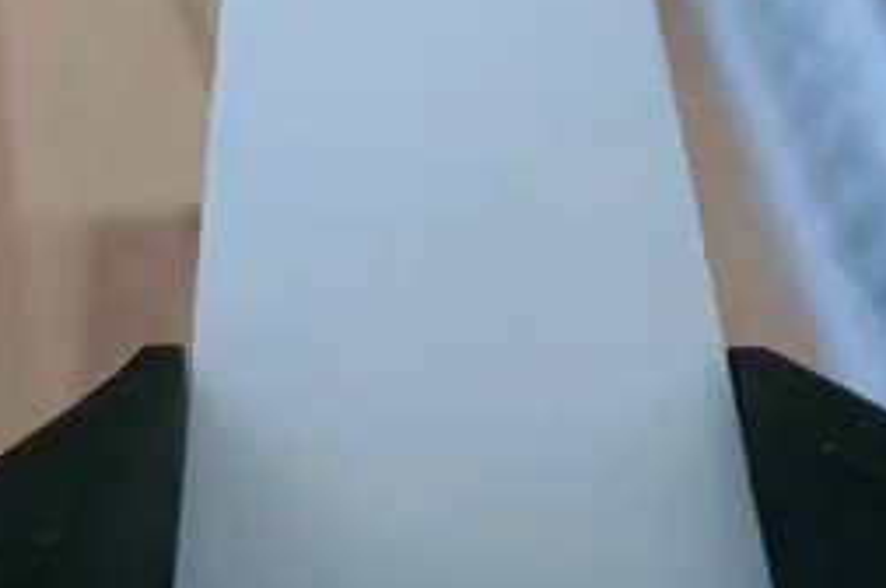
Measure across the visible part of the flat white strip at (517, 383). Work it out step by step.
True size ≈ 4.7 cm
Edge pixels: (190, 383), (730, 383)
Size in the image = 730 - 190 = 540 px
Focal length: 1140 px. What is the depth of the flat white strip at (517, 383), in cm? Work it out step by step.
Depth = focal length × true size / size in the image = 1140 × 4.7 / 540 = 9.9 cm
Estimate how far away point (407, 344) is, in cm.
10.0
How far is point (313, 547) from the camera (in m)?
0.089
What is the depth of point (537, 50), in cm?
12.0
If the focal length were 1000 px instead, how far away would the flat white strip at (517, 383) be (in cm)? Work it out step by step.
Depth = focal length × true size / size in the image = 1000 × 4.7 / 540 = 8.7 cm
